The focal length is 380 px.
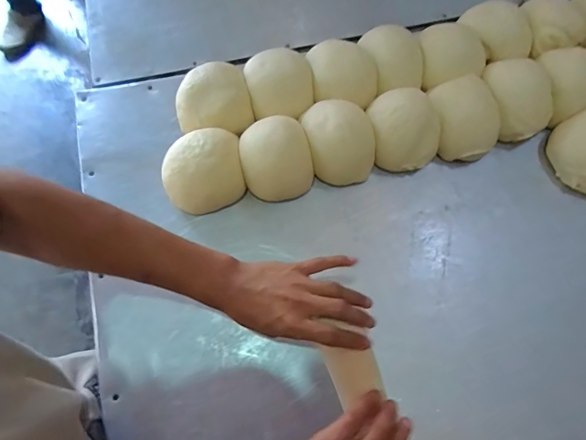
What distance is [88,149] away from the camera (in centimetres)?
55.0

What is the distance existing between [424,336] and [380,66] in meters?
0.37

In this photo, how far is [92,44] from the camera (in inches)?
24.58

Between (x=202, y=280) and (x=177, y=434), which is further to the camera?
(x=177, y=434)

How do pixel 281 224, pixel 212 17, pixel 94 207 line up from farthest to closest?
pixel 212 17
pixel 281 224
pixel 94 207

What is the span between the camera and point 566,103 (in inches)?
21.66

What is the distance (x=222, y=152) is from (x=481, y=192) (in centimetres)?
35.9

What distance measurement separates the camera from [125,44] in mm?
626

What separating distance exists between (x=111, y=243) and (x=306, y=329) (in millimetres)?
189

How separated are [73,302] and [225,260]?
1170mm

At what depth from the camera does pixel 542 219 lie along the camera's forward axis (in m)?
0.53

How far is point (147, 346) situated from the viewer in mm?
460

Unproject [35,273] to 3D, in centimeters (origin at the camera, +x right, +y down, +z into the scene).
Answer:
(-89.8, 18.8, 133.0)

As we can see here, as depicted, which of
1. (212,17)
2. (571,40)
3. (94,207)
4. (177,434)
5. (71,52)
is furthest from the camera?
(71,52)

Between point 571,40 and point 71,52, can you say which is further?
point 71,52

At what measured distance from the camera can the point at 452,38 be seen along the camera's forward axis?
22.02 inches

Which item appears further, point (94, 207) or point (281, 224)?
point (281, 224)

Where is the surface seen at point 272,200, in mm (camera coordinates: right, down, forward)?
(-29, -27, 529)

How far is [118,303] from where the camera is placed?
18.59 inches

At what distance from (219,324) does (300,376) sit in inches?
4.50

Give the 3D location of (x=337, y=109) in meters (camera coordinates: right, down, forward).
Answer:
(0.058, -0.145, 0.503)

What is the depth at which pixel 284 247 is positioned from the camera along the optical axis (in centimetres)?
51.2

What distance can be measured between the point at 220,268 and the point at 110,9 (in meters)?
0.55
